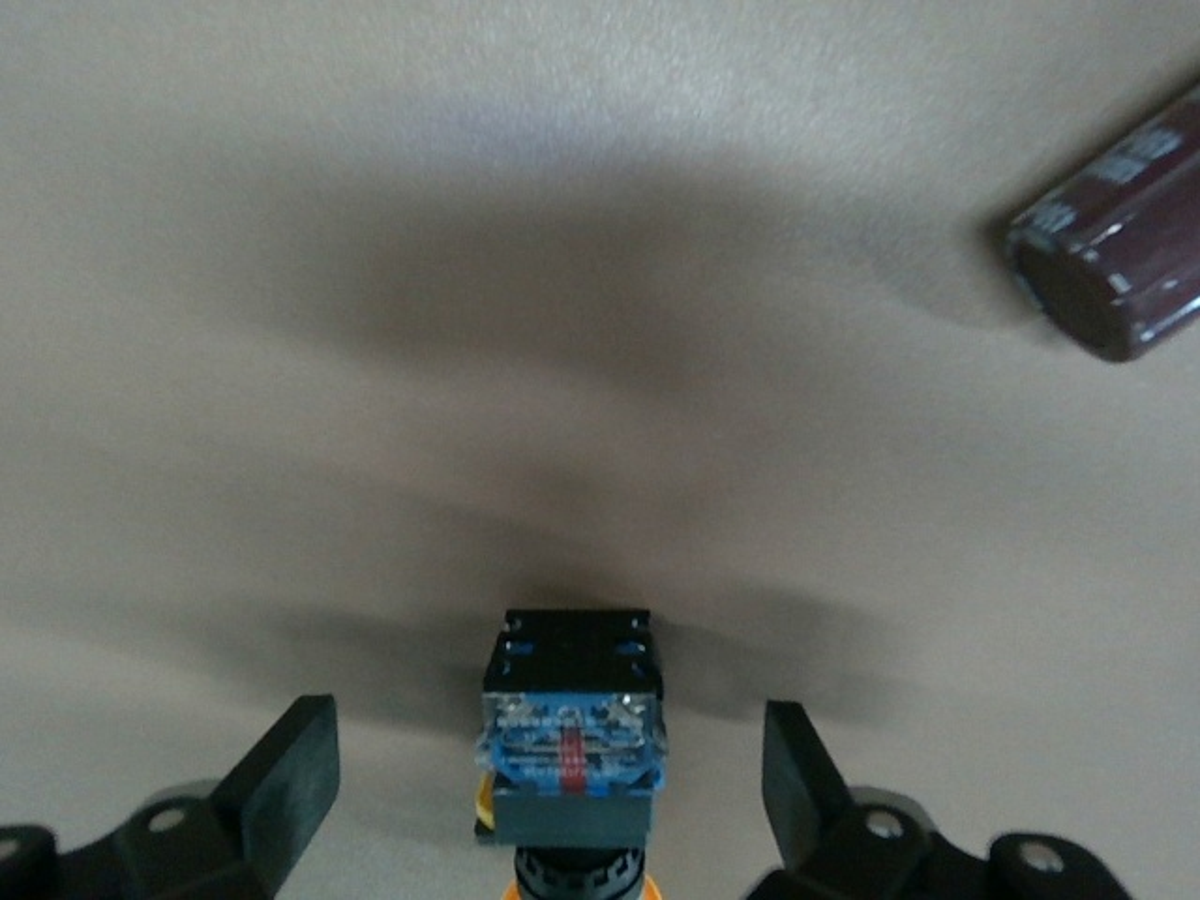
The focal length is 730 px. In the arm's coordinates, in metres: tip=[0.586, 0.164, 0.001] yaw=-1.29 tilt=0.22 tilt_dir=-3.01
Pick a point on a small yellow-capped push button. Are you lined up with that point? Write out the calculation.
Small yellow-capped push button: at (565, 722)
Spot straight below the gripper: (556, 717)
Error right in the picture ~ 0.004 m
Error up in the picture ~ 0.018 m
Picture right, in the arm's axes = (cos(yaw), sin(yaw)) = (cos(-1.29), sin(-1.29)) = (0.277, -0.961)
Picture up, in the arm's axes = (-sin(yaw), cos(yaw)) = (0.961, 0.277)
Move = error right * picture right + error up * picture up = 0.004 * (0.277, -0.961) + 0.018 * (0.961, 0.277) = (0.018, 0.001) m
Goal = tip + move = (0.586, 0.164) + (0.018, 0.001) = (0.604, 0.165) m
Distance to move = sqrt(0.018**2 + 0.001**2) = 0.018 m
Lined up (within 0.02 m)? 0.018 < 0.02, so yes
